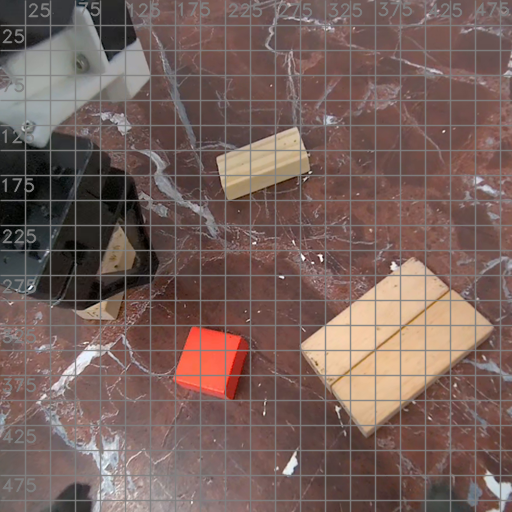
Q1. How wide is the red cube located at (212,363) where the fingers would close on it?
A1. roughly 3.4 centimetres

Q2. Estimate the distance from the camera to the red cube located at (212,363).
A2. That's 20.8 centimetres.

